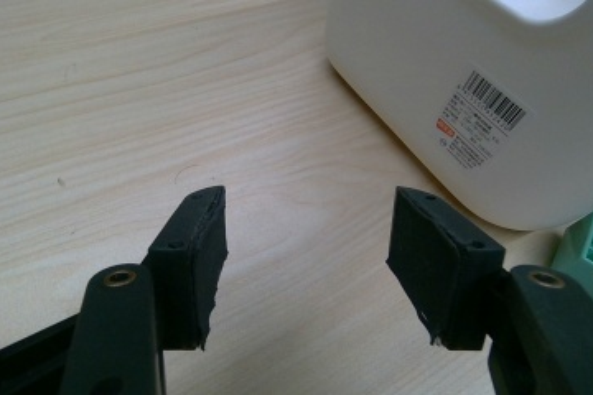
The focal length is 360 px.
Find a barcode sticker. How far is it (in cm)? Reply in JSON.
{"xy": [481, 116], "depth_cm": 13.4}
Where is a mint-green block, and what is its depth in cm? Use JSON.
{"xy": [592, 259], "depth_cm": 14.4}
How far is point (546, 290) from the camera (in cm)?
6.4
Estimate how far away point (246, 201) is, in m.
0.168
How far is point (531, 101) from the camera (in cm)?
11.7
